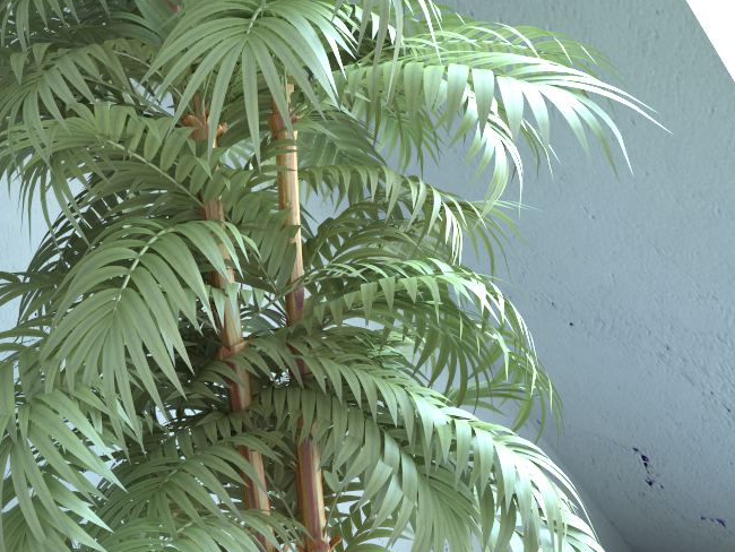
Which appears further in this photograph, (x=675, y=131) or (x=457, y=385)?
(x=457, y=385)

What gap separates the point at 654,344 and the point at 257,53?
1781 mm

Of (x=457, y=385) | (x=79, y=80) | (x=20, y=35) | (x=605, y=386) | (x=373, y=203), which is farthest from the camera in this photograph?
(x=457, y=385)

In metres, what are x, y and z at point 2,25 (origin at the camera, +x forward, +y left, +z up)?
(1.00, 0.37, 0.26)

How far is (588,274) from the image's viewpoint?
230 cm

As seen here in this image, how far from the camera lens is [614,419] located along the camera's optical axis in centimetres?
268

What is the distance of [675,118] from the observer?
184 centimetres

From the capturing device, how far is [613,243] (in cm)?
218

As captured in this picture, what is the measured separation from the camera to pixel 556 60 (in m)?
1.35

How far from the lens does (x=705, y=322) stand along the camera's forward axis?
2198 mm

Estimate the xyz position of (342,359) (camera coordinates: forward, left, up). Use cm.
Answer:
(108, 3, -9)

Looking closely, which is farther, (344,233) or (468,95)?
(344,233)

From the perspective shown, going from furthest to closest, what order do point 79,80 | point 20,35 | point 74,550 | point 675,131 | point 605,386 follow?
1. point 605,386
2. point 675,131
3. point 74,550
4. point 20,35
5. point 79,80

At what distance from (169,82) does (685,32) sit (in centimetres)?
118

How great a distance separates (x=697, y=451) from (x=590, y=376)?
1.03ft

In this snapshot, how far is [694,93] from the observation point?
1.77 meters

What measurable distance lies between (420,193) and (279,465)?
14.3 inches

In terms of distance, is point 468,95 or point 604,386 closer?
point 468,95

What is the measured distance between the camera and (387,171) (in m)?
1.22

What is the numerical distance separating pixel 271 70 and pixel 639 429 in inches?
83.3

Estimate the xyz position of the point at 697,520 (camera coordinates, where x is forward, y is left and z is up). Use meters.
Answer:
(2.81, -0.89, -0.66)

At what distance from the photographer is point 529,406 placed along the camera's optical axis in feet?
4.36

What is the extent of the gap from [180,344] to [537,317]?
5.76 ft
